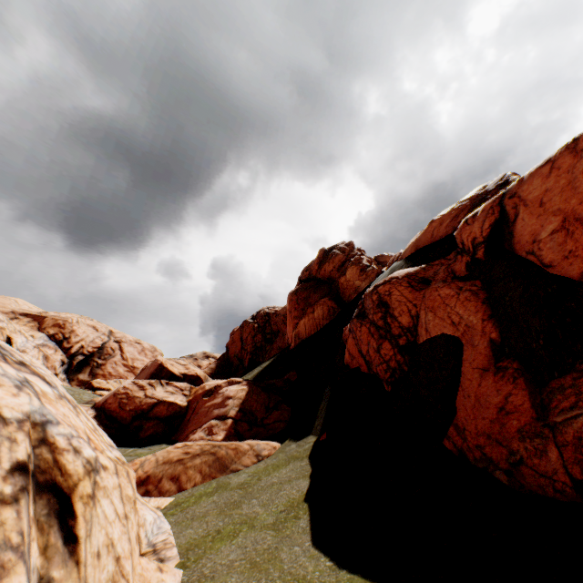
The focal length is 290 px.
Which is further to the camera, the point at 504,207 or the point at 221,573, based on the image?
the point at 504,207

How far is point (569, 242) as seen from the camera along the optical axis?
7664 mm

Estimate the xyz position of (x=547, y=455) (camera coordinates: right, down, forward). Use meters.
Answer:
(5.69, 3.63, 6.46)

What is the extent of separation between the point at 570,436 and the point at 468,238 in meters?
6.96

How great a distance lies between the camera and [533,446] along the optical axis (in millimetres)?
6719

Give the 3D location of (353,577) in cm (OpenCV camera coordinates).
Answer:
(123, 563, 573)

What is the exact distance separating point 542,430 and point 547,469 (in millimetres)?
792

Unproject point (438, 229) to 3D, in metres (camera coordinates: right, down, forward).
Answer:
(7.44, -3.16, 14.74)

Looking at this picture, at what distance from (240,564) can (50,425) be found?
5257 millimetres

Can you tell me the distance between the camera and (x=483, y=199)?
1393cm

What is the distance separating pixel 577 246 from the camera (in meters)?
7.50

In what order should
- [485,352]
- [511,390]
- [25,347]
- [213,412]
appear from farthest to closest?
1. [25,347]
2. [213,412]
3. [485,352]
4. [511,390]

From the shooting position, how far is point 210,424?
1727 cm

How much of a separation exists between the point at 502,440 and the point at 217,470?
1024cm

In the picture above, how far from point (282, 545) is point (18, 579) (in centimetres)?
601

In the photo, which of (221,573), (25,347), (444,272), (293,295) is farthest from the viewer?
(25,347)

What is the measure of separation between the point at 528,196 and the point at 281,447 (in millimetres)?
13807

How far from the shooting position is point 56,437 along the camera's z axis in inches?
177

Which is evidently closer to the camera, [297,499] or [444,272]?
[297,499]

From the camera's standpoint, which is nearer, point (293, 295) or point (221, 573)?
point (221, 573)

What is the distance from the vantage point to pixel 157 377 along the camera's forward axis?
24875 millimetres

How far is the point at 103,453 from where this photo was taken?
5.66 metres

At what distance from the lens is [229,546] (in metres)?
7.30
